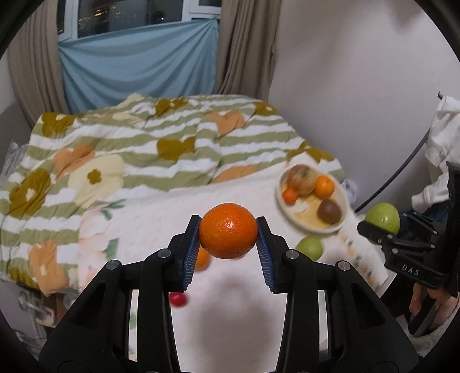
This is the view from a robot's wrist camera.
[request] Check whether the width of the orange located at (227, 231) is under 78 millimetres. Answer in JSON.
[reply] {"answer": true}
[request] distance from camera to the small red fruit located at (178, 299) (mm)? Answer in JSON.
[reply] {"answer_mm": 212}
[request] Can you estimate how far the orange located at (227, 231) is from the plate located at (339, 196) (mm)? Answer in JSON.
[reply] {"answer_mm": 422}
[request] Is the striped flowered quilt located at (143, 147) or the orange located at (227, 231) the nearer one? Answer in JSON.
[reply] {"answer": "orange"}
